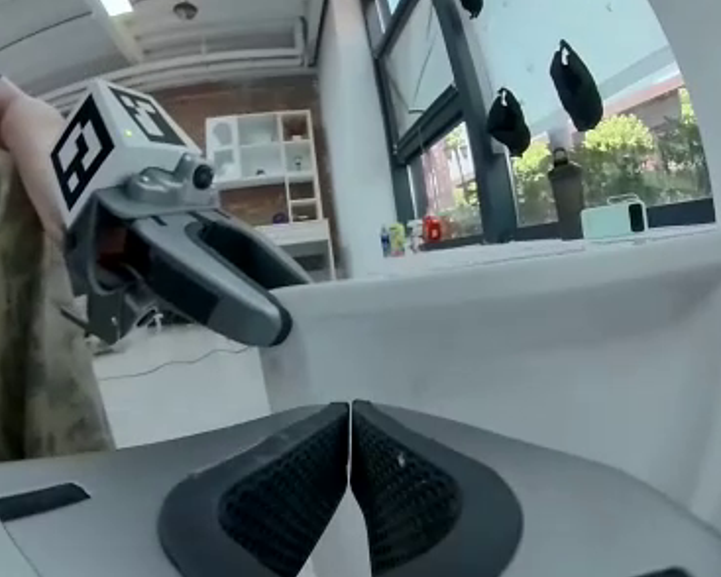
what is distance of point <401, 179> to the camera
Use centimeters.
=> 195.6 cm
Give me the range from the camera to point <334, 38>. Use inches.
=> 74.2 in
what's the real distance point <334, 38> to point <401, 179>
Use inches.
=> 51.9 in
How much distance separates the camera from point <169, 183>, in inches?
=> 6.3 in
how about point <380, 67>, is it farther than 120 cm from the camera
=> yes
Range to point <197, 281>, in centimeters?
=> 13.7 cm
